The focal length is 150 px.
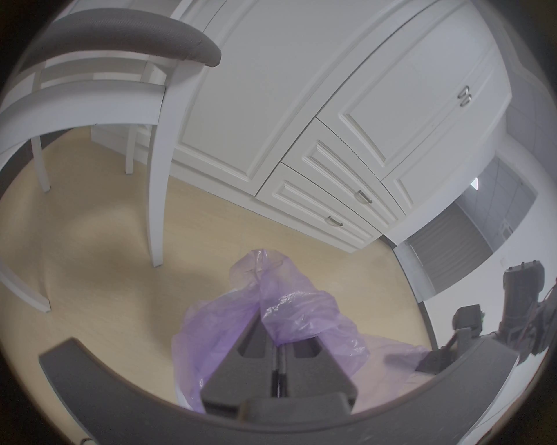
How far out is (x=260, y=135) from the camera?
16.72 inches

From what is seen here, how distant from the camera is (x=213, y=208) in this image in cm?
54.9

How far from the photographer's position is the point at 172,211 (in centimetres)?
43.1

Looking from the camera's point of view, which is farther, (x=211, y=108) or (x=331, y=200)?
(x=331, y=200)

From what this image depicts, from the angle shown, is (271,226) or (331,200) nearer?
(331,200)

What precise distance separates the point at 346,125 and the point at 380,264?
4.526ft

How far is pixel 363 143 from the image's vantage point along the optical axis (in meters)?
0.443

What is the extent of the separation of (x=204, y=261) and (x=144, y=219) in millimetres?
225

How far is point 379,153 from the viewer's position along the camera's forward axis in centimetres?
46.7

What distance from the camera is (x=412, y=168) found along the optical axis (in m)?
0.503

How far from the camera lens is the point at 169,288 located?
301mm

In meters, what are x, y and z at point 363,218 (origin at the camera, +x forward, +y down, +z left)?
(0.721, -0.023, -0.444)

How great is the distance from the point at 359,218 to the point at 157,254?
0.820 meters

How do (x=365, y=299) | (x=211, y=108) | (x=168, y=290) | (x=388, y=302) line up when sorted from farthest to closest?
(x=388, y=302) → (x=365, y=299) → (x=211, y=108) → (x=168, y=290)

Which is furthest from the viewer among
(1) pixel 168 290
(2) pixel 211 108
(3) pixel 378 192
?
(3) pixel 378 192

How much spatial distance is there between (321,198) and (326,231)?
9.31 inches

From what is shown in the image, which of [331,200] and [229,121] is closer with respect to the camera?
[229,121]

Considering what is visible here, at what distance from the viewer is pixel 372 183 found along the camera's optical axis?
56.4 cm

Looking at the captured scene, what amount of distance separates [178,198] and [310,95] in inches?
21.28

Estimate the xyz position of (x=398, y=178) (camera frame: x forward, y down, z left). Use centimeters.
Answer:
(54.7, -19.9, -53.7)

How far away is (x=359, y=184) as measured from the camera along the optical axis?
0.564 m

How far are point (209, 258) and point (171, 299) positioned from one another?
15.9cm

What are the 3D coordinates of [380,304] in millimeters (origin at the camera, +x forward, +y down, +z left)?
(826, 557, -698)
